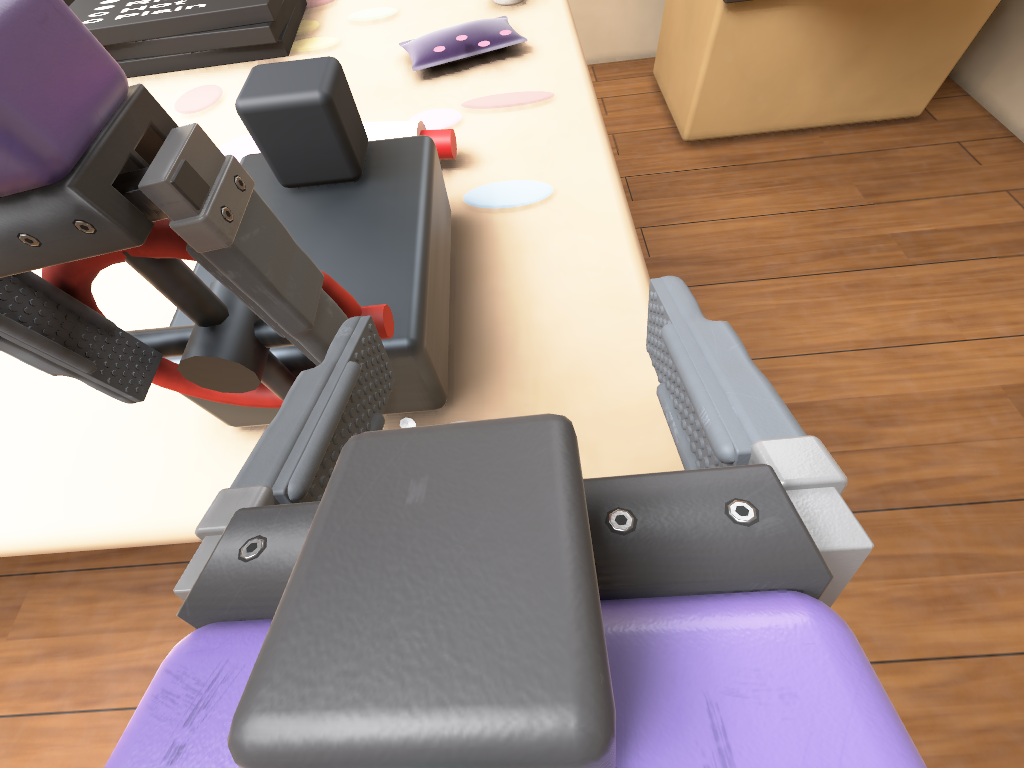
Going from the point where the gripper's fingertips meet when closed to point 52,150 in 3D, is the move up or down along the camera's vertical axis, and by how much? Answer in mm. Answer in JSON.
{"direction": "up", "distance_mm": 36}

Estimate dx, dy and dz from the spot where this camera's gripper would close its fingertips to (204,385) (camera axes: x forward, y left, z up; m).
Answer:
(0.070, 0.160, -0.020)

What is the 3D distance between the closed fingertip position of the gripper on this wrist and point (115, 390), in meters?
0.19

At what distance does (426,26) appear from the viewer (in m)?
0.71

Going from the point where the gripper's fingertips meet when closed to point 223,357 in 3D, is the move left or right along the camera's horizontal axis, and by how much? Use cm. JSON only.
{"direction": "left", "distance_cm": 13.7}

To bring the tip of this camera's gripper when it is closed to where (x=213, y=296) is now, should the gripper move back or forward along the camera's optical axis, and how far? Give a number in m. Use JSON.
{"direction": "forward", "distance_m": 0.054}

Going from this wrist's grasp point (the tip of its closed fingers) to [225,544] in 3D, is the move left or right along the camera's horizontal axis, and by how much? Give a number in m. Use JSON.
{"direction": "left", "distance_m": 0.049}

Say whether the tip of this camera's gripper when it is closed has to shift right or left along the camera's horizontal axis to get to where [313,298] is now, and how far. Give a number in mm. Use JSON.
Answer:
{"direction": "left", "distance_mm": 79}

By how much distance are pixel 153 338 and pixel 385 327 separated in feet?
0.40

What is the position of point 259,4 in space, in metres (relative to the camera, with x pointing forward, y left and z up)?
(0.636, 0.367, 0.552)

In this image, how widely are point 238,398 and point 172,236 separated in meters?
0.13

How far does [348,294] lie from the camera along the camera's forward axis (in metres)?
0.21

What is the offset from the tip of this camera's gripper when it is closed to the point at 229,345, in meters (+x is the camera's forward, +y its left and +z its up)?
(0.056, 0.137, 0.000)

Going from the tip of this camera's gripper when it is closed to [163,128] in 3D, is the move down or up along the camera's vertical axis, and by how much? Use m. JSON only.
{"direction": "up", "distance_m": 0.059}

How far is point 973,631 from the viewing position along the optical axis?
2.797 ft

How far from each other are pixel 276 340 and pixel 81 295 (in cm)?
7.9

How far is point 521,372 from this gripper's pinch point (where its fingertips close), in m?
0.20

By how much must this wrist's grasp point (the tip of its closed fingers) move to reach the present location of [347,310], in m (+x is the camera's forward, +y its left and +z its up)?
(0.056, 0.080, 0.017)

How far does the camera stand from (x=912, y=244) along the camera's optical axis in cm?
135.8

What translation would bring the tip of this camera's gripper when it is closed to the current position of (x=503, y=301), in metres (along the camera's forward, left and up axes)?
(0.244, 0.008, 0.057)
